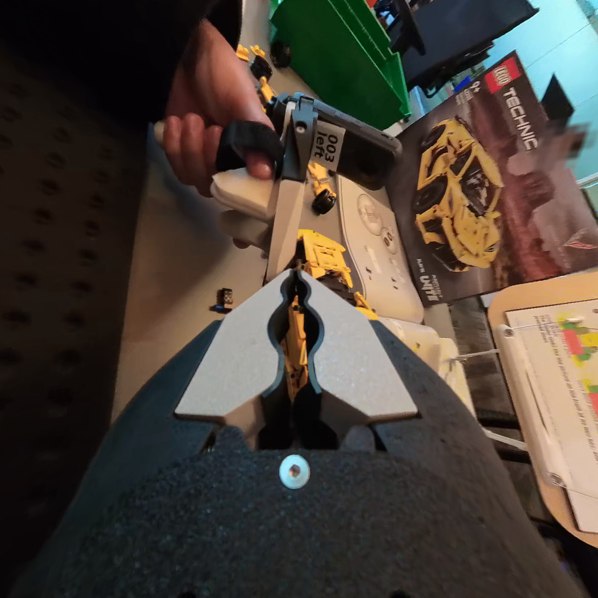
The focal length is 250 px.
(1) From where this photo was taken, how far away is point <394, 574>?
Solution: 3.8 centimeters
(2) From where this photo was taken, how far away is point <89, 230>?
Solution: 16.6 centimeters
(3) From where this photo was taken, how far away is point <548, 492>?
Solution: 33.2 centimeters
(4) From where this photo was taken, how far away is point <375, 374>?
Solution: 7.4 centimeters
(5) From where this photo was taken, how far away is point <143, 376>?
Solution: 18.1 centimeters
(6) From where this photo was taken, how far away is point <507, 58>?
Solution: 42.7 centimeters
